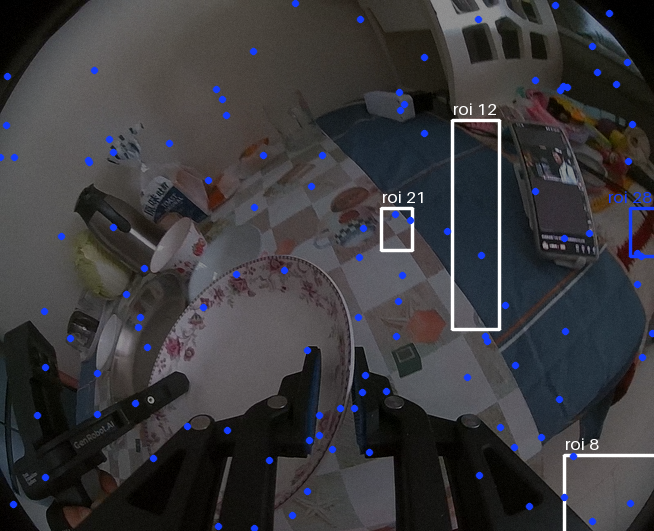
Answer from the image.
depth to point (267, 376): 6.1in
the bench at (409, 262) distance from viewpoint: 9.0in
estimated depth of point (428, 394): 6.5in
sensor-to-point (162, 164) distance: 15.2in
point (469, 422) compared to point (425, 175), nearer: Point (469, 422)
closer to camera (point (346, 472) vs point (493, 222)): Point (346, 472)
